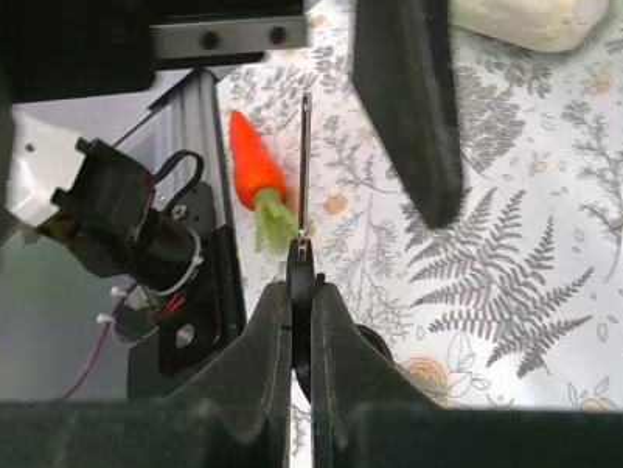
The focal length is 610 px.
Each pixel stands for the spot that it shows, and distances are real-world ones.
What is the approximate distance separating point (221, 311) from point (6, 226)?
1.255ft

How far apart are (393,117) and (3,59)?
10.2 centimetres

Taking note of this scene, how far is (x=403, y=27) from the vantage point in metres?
0.130

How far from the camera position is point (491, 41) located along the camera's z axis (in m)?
0.469

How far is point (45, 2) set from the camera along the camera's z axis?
0.497 ft

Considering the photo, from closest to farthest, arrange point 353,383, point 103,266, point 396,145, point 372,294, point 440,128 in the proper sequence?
point 353,383
point 440,128
point 396,145
point 372,294
point 103,266

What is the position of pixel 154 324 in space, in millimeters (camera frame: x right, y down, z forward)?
(-142, 81, 553)

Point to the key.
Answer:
(305, 173)

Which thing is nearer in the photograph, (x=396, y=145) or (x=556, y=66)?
(x=396, y=145)

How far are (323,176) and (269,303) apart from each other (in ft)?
1.279

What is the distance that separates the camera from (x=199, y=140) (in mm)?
678

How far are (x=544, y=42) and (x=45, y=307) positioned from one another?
59.0cm

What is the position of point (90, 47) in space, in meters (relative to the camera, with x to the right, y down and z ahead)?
(-0.059, -0.050, 0.161)

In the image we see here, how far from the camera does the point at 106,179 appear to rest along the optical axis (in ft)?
1.515

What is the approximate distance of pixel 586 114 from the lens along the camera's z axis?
1.257 ft

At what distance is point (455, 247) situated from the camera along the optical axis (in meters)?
0.393

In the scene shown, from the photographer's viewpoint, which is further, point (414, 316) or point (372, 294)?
point (372, 294)

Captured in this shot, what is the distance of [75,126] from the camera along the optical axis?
0.786m
